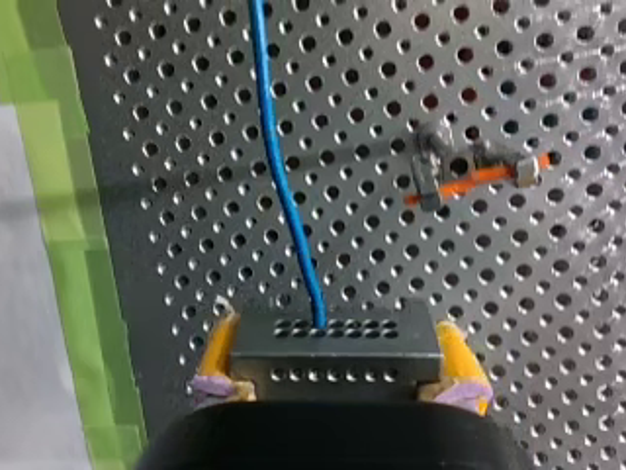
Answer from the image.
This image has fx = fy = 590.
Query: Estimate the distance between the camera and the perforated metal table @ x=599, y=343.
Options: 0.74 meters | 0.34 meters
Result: 0.34 meters
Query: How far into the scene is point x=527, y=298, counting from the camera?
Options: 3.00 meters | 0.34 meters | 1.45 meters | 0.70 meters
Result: 0.34 meters
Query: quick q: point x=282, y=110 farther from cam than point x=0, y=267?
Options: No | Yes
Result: No
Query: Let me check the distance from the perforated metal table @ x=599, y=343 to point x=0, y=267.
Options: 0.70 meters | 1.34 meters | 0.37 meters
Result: 0.37 meters
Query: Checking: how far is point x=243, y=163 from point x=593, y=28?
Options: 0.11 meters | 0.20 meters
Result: 0.20 meters
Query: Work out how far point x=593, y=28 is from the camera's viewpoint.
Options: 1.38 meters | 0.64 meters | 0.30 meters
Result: 0.30 meters
